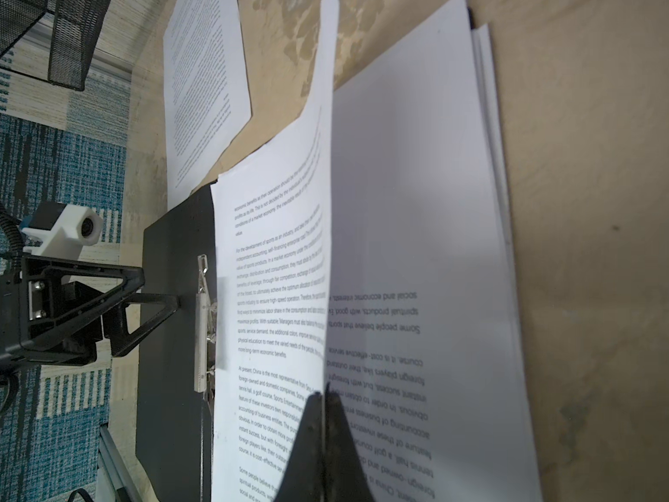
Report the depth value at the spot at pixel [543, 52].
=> Estimated at 0.10 metres.
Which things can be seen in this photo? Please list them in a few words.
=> Printed papers, clipboard, robotic grippers, black mesh container, patterned carpet
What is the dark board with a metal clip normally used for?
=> It is normally used to hold papers in place and provide a firm surface for writing.
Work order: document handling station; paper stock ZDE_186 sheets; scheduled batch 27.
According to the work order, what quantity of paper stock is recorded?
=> ZDE_186 sheets
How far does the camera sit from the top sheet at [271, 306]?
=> 0.20 metres or so.
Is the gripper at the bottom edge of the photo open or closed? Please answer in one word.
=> Closed
